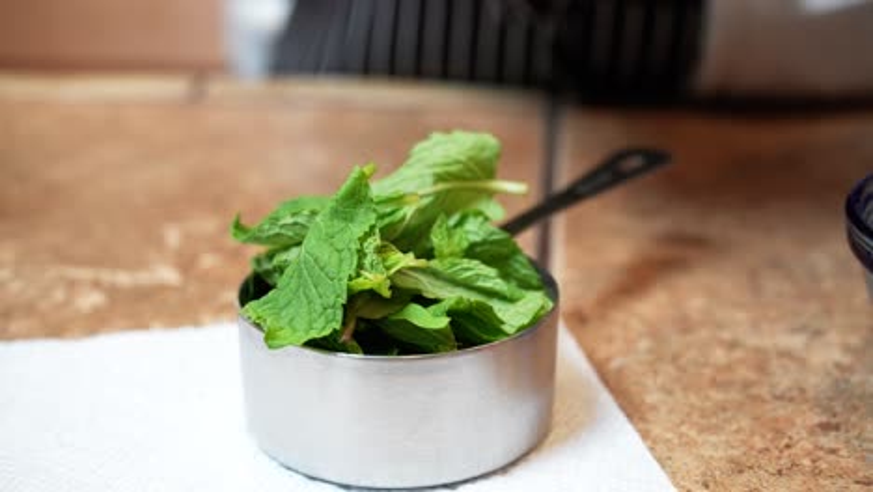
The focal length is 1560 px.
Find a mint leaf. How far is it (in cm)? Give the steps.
Pixel: (318, 271)
Edges: (275, 347), (372, 168)
Apparent size = √((372 − 275)² + (347 − 168)²) = 204 px
True size ≈ 4.9 cm
Depth = focal length × true size ÷ apparent size = 1560 × 4.9 ÷ 204 = 37.5 cm
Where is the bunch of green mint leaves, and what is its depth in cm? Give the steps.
Pixel: (396, 258)
Edges: (243, 306), (512, 239)
Apparent size = √((512 − 243)² + (306 − 239)²) = 277 px
True size ≈ 7.0 cm
Depth = focal length × true size ÷ apparent size = 1560 × 7.0 ÷ 277 = 39.4 cm
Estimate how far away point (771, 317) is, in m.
0.506
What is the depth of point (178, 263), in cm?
54.8
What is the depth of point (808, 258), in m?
0.559
